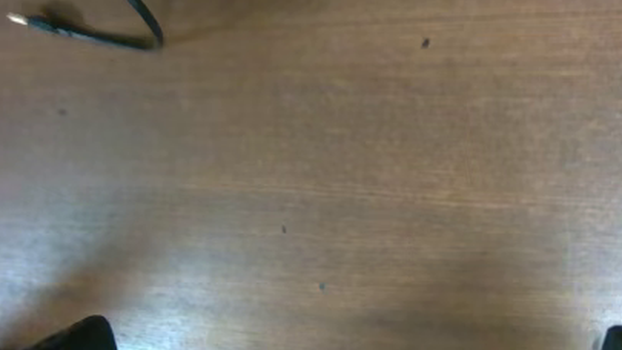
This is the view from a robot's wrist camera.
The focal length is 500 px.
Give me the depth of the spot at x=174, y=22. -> I'd say 13.3 inches.
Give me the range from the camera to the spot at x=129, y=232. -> It's roughly 14.5 inches from the lens.
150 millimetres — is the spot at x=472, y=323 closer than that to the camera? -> nope
